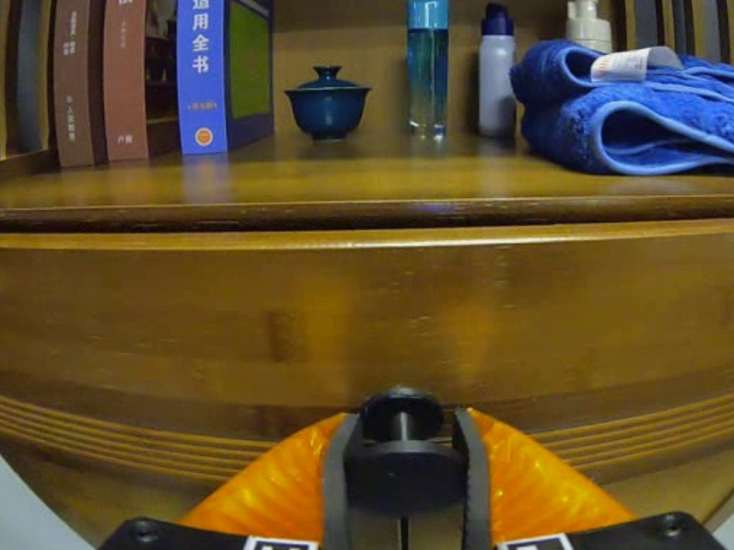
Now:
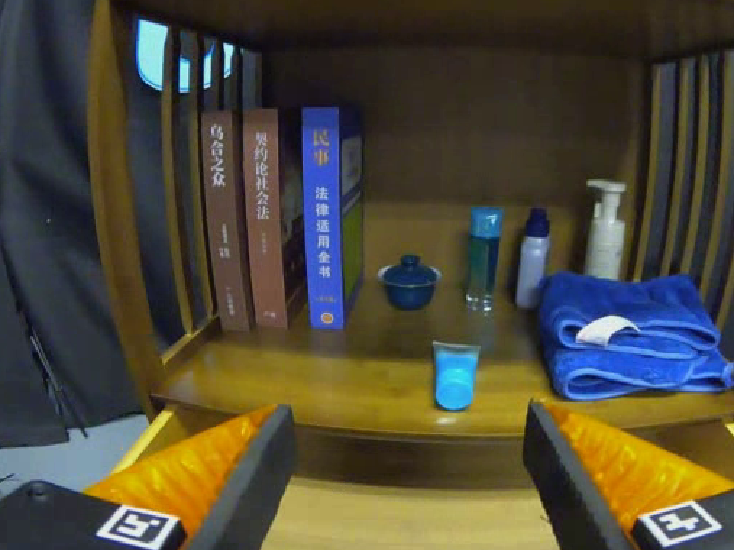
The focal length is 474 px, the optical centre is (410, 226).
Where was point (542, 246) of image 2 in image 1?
[506, 46]
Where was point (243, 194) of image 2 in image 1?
out of view
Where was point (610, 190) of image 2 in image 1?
out of view
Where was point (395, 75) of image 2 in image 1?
out of view
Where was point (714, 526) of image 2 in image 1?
on the gripper
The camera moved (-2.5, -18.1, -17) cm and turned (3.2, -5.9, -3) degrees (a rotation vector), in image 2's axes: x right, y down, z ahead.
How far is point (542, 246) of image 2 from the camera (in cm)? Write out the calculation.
Same point in image 1: (506, 46)
Lens distortion: too large to triangulate
Depth by eye ≈ 55.1 cm
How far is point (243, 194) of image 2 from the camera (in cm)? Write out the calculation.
Same point in image 1: out of view, so can't triangulate
Depth by eye ≈ 47.4 cm
